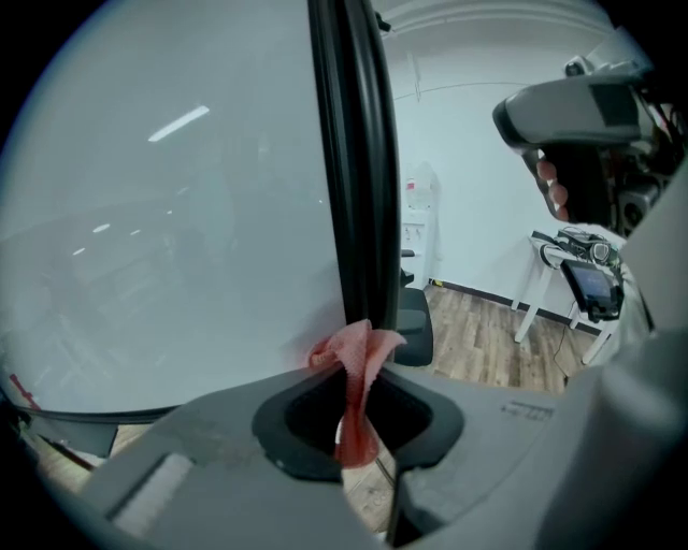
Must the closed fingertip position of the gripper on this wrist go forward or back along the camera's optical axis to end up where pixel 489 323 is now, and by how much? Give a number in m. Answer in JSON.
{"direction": "forward", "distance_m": 1.076}

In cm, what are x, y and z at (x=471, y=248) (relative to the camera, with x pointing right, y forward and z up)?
(134.8, 148.3, 33.1)

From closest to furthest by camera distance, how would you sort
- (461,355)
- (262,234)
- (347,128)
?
(347,128) → (262,234) → (461,355)

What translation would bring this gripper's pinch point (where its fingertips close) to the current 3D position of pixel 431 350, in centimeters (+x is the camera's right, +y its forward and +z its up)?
(32.1, 44.5, -22.3)

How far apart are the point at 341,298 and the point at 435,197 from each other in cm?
188.6

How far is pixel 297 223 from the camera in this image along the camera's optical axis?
0.326ft

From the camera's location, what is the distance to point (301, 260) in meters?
0.106

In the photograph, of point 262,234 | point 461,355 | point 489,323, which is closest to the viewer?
point 262,234

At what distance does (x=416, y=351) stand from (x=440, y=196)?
1.640m

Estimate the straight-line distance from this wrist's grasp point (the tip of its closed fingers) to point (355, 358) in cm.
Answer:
1.9

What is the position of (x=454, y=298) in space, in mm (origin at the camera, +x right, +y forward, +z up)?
(1180, 1581, -207)

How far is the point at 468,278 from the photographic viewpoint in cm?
159.7

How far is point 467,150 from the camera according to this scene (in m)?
1.134

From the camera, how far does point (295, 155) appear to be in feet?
0.280

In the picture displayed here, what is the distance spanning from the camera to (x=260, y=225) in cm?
9.2

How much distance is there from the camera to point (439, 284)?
5.852 ft

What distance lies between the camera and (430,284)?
1.846 metres

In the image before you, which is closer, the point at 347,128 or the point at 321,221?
the point at 347,128

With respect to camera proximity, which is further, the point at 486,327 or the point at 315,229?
the point at 486,327

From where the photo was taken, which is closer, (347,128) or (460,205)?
(347,128)

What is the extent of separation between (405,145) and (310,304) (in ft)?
6.885

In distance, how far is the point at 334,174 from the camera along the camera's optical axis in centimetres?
9.8

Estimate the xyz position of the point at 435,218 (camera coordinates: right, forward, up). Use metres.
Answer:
(0.966, 1.561, 0.656)

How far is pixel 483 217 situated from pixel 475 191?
0.899 feet

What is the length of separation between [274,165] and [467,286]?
2.120m

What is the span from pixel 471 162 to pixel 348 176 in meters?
1.964

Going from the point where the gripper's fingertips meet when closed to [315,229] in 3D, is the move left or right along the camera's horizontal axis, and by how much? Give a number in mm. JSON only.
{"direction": "left", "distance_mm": 28}
